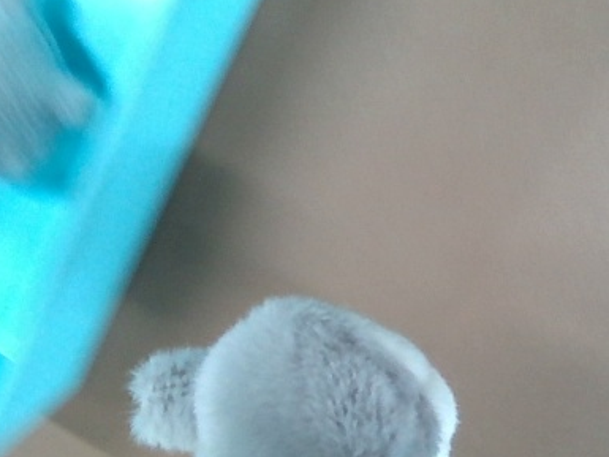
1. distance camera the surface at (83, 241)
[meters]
It's 0.283 m away.
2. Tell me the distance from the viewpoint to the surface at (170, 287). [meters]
Its depth is about 0.363 m.
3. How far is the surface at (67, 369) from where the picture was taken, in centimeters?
35.3 cm.
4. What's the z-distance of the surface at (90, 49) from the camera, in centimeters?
Maybe 35.1 cm.
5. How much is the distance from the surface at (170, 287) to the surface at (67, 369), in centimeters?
Around 7.2 cm, point to point.
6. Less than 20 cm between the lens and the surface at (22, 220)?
Nope.
